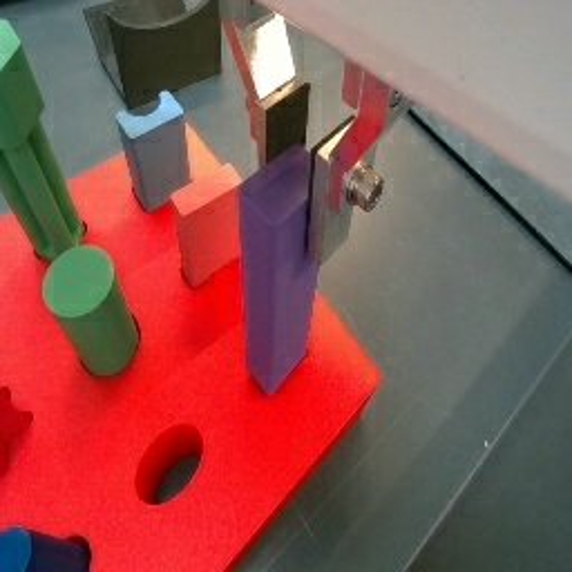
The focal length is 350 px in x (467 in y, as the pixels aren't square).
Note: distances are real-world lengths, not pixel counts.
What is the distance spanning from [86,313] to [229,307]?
0.09 metres

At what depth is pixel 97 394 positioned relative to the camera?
19.5 centimetres

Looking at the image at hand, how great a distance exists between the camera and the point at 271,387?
0.20 meters

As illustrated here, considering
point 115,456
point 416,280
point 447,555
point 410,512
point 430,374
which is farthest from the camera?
point 416,280

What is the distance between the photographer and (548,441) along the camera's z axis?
219mm

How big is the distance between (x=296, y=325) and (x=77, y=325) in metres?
0.11

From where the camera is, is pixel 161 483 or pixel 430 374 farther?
pixel 430 374

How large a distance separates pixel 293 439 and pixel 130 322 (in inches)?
4.12

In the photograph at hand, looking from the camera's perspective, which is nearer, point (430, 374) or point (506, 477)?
point (506, 477)

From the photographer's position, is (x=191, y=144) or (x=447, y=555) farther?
(x=191, y=144)

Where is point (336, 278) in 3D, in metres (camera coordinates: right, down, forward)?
(0.050, -0.007, 0.308)

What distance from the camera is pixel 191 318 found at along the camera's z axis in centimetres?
22.1

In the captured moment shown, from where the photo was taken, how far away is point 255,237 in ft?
0.45

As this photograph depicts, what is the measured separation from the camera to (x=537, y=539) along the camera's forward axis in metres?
0.17

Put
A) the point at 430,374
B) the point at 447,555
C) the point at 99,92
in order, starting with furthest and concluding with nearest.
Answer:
1. the point at 99,92
2. the point at 430,374
3. the point at 447,555

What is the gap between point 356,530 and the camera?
0.730ft

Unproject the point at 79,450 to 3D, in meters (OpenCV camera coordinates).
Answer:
(-0.105, 0.064, 0.182)

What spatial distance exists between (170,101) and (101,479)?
6.96 inches

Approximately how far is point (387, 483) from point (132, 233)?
0.22 m

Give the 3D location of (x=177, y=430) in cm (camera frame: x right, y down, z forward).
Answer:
(-5.7, 6.0, 19.7)

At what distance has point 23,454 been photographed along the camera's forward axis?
0.18 metres

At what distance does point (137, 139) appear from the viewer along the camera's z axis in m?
0.22

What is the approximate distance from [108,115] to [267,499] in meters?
0.34
